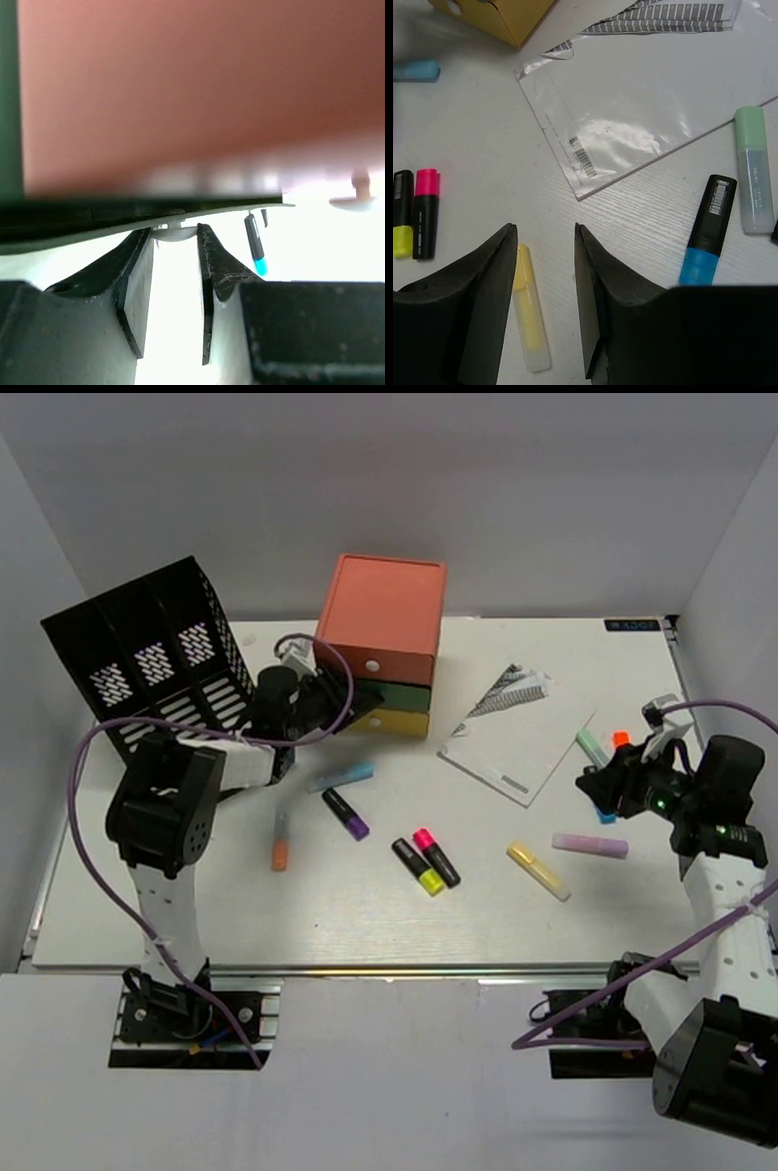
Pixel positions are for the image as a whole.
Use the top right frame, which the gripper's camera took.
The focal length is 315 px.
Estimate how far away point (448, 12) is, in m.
0.43
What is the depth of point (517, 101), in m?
0.38
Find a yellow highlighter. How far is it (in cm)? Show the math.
Position in the image: (529, 312)
Endpoints: (515, 310), (539, 305)
Size in the image = sqrt((539 - 515)**2 + (310 - 305)**2) = 25 px
Actual size ~ 2.4 cm
Distance = focal length * actual size / size in the image = 315 * 2.4 / 25 = 30.2 cm
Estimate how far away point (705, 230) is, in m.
0.27
